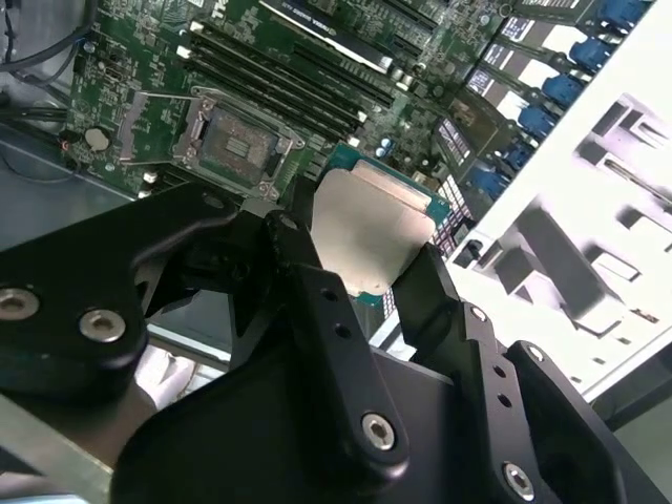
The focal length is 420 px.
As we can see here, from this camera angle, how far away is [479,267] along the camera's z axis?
44.7 centimetres

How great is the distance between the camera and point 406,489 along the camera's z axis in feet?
0.207

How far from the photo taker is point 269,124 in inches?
14.04

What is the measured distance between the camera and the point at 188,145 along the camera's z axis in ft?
1.195

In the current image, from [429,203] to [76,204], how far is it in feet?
1.092

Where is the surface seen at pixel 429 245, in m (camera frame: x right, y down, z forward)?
(0.034, -0.002, 0.147)

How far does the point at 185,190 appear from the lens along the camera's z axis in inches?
3.97

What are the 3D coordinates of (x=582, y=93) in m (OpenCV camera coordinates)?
(0.117, -0.074, 0.195)

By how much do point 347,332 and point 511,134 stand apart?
0.701 feet

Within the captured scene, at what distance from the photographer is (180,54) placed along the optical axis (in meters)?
0.313

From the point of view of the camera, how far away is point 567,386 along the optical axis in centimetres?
10.3

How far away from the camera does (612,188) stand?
38.9 centimetres

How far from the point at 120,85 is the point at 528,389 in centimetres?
37.4

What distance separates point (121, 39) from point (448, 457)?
0.377 m

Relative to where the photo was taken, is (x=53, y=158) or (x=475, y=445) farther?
(x=53, y=158)

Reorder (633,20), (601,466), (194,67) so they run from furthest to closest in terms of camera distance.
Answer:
(194,67) → (633,20) → (601,466)

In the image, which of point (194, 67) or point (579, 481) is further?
point (194, 67)

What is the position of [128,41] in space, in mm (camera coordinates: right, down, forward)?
(-164, -166, 327)

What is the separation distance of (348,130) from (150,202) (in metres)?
0.279

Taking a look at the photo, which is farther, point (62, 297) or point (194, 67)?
point (194, 67)

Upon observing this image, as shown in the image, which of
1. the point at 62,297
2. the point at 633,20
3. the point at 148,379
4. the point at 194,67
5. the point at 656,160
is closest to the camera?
the point at 62,297

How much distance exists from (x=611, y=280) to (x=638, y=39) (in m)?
0.334

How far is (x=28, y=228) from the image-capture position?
309mm
